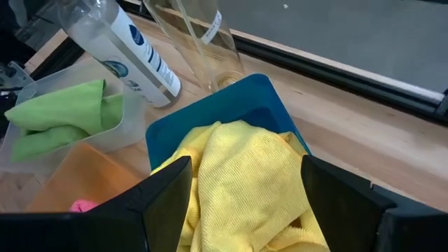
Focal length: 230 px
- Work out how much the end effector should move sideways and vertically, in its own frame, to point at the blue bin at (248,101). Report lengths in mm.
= right by 20, then down by 30
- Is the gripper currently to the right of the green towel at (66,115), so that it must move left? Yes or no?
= yes
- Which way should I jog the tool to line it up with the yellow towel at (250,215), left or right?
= right
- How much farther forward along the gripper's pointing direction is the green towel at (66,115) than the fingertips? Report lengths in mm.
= 249
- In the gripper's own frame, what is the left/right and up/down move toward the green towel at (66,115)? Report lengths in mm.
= left by 271, then down by 55
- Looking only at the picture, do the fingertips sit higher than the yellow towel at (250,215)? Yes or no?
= yes
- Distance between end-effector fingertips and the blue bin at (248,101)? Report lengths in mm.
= 241
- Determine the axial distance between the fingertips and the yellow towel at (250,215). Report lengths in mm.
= 91
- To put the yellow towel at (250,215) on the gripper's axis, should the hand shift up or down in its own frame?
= down
